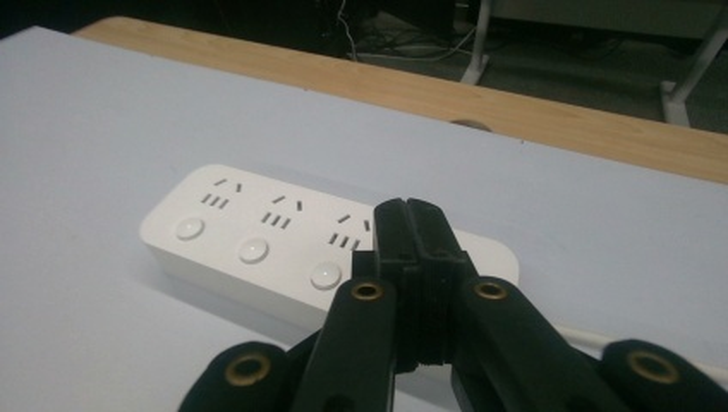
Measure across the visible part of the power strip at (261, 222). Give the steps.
Real size ≈ 7.2 cm
Endpoints: (232, 297), (278, 181)
Apparent size = √((278 - 232)² + (297 - 181)²) = 125 px
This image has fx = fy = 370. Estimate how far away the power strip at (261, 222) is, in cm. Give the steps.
Distance from the camera = focal length × real size / apparent size = 370 × 7.2 / 125 = 21.3 cm
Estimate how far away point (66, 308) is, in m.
0.209
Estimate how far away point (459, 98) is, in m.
0.370
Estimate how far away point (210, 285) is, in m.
0.206
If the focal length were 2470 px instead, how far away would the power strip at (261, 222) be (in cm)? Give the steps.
Distance from the camera = focal length × real size / apparent size = 2470 × 7.2 / 125 = 142.3 cm
